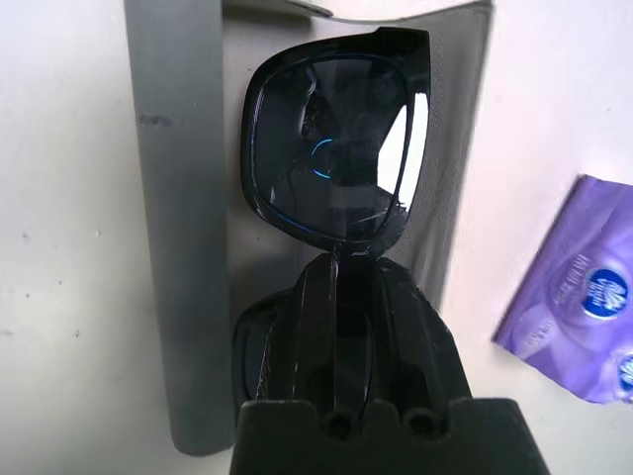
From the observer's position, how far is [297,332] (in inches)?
3.60

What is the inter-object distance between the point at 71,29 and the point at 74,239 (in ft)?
0.19

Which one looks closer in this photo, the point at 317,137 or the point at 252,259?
the point at 317,137

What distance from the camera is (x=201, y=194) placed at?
4.38 inches

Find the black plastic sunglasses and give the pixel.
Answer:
[336, 148]

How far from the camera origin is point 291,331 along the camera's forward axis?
0.09 meters

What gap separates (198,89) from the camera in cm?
10.1

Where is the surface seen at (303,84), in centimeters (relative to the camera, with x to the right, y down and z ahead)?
(-0.3, -4.3, 11.2)

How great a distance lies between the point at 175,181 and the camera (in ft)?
0.36

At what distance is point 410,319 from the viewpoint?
93 millimetres

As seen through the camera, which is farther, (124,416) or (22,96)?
(124,416)

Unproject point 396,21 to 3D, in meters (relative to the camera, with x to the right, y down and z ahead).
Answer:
(0.032, -0.081, 0.147)

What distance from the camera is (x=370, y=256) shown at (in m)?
0.12

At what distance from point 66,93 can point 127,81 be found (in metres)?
0.02

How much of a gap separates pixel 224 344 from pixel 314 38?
4.32 inches

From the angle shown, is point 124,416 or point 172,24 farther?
point 124,416

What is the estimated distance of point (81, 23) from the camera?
4.05 inches

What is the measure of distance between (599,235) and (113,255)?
24.4 centimetres
